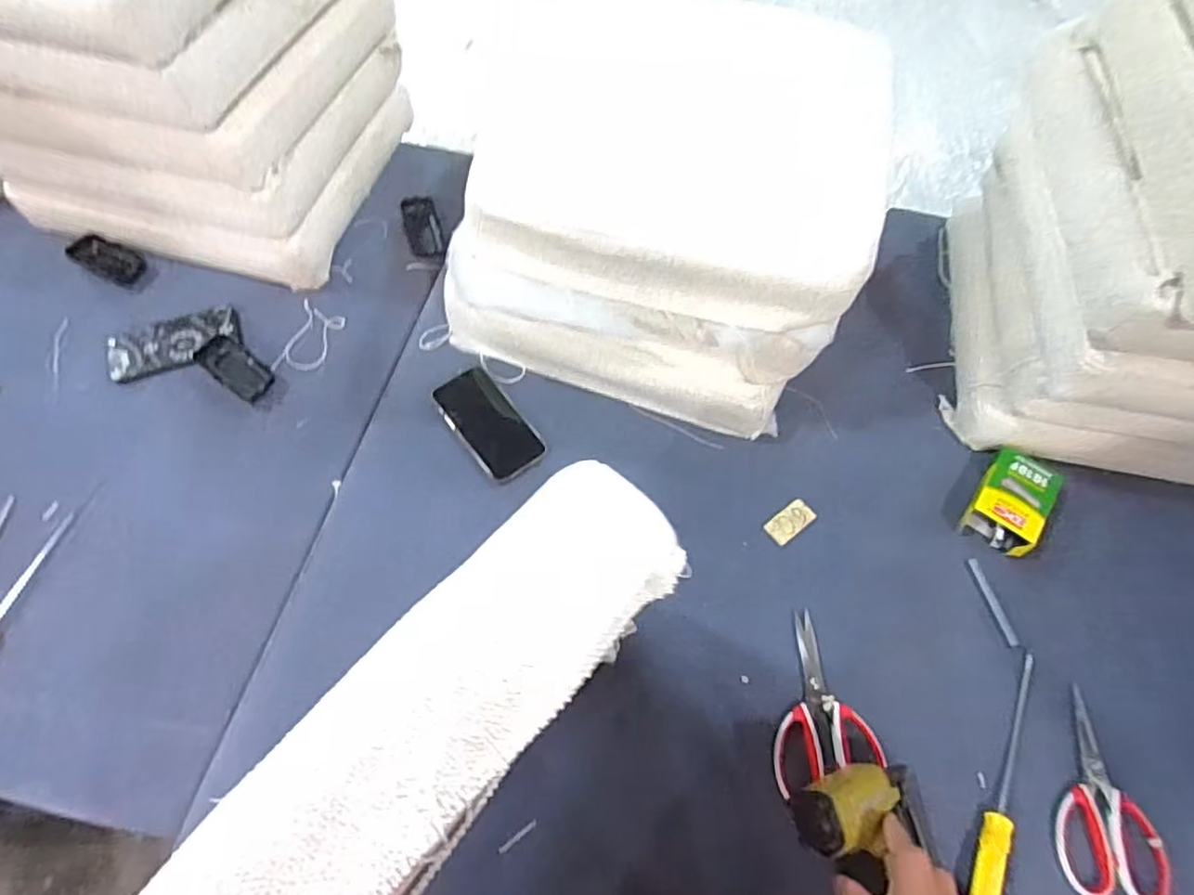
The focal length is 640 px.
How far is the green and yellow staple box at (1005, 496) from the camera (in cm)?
77.4
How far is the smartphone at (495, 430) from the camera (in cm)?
81.3
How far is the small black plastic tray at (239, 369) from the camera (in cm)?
84.0
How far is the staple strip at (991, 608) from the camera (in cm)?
73.4
